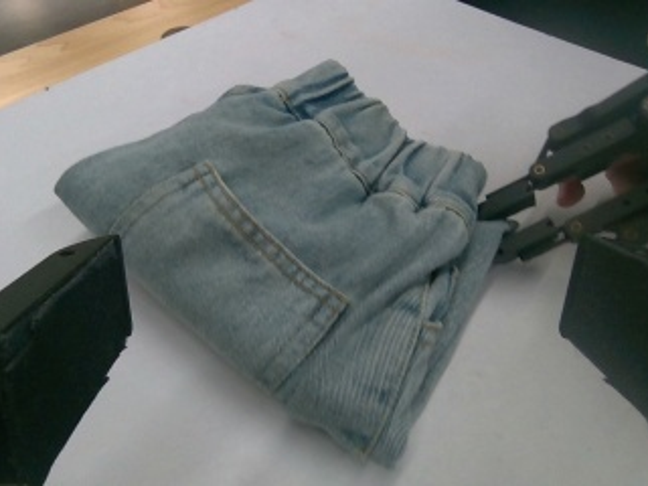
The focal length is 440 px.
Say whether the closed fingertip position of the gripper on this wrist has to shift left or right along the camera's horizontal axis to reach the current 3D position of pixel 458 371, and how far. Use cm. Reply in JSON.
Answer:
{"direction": "right", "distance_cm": 6.2}

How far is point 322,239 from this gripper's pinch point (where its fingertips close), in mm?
85

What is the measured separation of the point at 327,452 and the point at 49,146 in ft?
0.82

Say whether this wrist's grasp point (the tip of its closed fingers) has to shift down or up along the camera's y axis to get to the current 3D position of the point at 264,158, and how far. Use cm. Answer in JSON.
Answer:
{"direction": "up", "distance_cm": 4.3}

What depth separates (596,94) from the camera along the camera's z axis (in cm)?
39.0

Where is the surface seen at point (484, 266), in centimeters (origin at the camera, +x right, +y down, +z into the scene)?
(8.4, 1.2, 23.5)

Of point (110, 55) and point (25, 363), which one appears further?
point (110, 55)

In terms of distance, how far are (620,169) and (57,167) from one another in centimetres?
31.9

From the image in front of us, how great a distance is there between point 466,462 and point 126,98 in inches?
12.31

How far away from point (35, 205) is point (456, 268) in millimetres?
238

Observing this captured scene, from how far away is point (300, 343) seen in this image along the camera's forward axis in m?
0.18

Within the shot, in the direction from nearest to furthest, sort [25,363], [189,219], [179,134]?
[25,363]
[189,219]
[179,134]

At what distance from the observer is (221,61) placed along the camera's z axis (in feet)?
1.18

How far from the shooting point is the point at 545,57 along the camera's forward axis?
0.42 m

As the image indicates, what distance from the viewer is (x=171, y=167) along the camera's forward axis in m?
0.20

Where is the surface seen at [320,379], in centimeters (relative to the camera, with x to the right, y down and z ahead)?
(-0.1, 5.3, 17.0)

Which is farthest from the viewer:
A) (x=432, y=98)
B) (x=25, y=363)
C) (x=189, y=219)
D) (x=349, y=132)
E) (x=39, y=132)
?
(x=432, y=98)

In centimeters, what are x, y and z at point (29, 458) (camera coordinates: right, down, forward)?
(-4.2, 3.1, 6.0)

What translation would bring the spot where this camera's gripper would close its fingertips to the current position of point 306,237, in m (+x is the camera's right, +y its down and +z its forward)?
(-0.011, -0.004, 0.082)

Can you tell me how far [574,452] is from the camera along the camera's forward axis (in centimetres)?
19.9

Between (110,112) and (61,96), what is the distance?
4.2 cm

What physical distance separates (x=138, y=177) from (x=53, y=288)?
14.4 centimetres

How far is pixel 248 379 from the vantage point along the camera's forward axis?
0.20 m

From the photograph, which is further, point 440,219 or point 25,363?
point 440,219

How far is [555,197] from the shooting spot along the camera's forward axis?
30.0 cm

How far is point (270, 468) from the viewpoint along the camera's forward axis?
0.18 m

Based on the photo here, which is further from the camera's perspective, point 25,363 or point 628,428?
point 628,428
